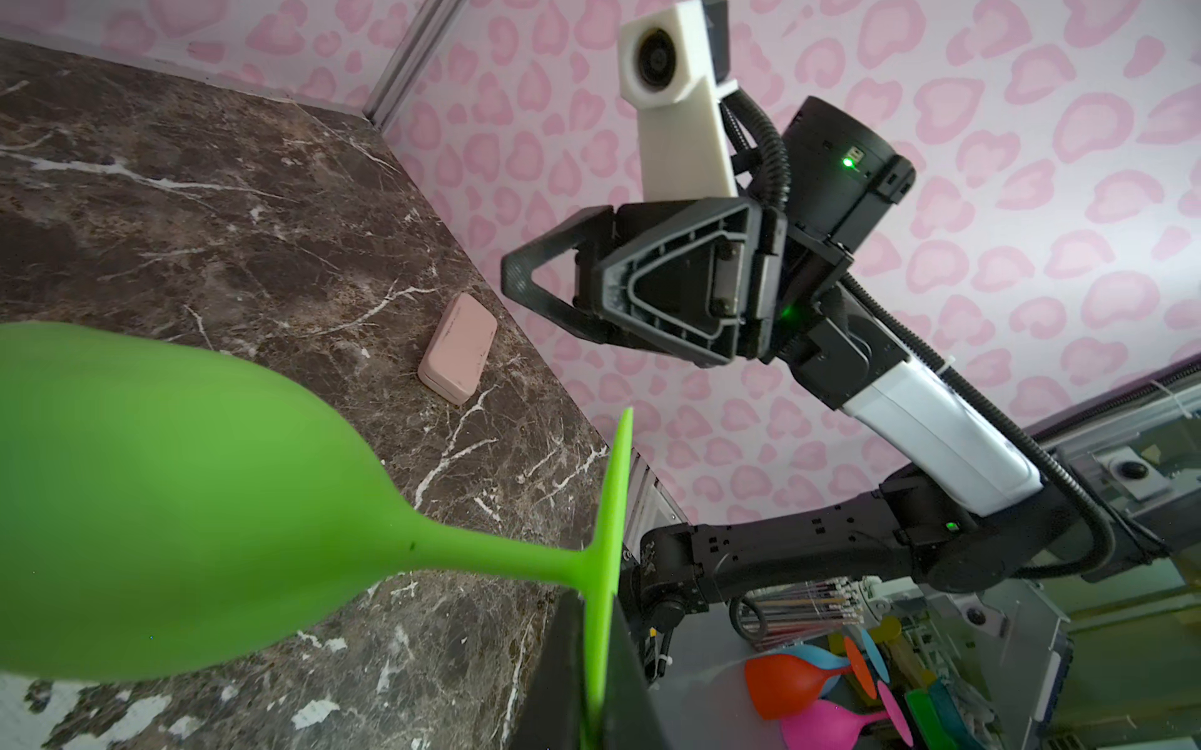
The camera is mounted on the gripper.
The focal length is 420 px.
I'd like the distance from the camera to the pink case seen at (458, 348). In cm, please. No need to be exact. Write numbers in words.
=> Fifty-two centimetres
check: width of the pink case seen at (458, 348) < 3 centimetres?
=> No
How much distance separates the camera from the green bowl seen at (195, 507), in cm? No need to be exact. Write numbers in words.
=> Nine centimetres
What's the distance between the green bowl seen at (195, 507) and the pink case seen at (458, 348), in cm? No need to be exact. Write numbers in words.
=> Forty-five centimetres
